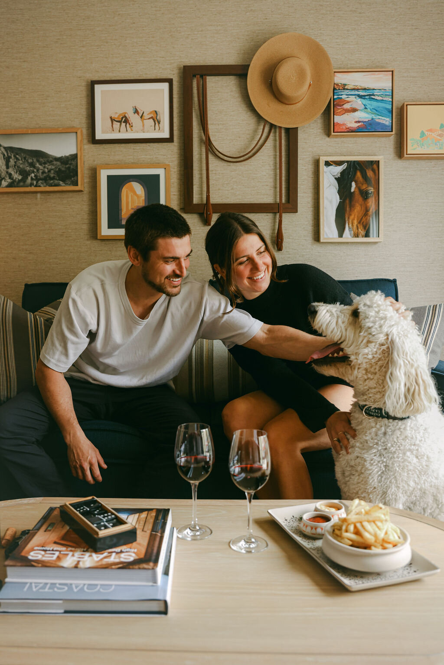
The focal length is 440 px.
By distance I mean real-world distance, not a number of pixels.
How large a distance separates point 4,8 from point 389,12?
7.23ft

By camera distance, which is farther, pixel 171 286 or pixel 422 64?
pixel 422 64

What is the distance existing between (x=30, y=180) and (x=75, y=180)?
11.1 inches

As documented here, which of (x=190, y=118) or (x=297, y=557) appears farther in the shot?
(x=190, y=118)

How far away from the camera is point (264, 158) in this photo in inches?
99.5

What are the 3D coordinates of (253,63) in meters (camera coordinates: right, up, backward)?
(0.18, 1.50, -2.43)

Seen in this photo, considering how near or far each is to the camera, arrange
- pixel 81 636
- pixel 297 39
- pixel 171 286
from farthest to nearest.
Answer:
pixel 297 39
pixel 171 286
pixel 81 636

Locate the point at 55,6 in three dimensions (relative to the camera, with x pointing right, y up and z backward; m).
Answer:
(-0.96, 1.88, -2.51)

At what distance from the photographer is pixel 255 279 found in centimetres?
177

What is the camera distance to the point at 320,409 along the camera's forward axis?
152 centimetres

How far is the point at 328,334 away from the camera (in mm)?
1308

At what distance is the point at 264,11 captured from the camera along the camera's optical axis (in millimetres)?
2469

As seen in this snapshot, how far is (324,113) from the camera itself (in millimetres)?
2512

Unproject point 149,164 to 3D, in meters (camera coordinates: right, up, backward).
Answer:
(-0.42, 0.98, -2.54)

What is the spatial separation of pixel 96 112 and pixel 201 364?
1612 mm

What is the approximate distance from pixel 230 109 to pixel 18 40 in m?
1.30

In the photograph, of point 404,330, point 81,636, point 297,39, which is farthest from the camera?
point 297,39

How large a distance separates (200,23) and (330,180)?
1156mm

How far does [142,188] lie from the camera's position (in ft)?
8.38

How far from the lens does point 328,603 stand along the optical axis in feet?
2.23

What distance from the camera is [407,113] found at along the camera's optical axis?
8.11 ft

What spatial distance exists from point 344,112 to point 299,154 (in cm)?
33

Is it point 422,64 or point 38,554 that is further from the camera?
point 422,64
